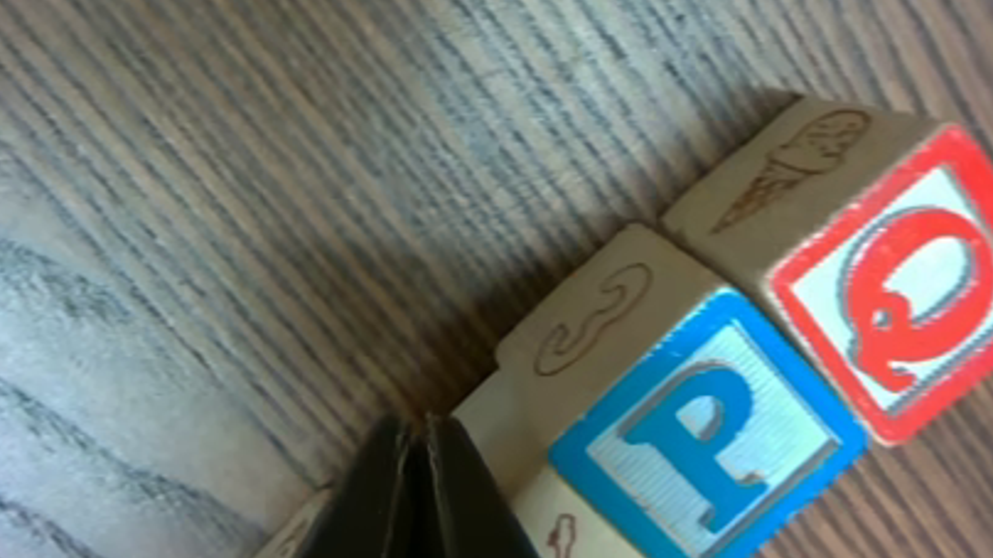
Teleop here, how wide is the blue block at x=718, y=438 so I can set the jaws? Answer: About 2.9 cm
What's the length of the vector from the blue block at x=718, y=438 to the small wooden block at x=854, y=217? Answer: About 3.0 cm
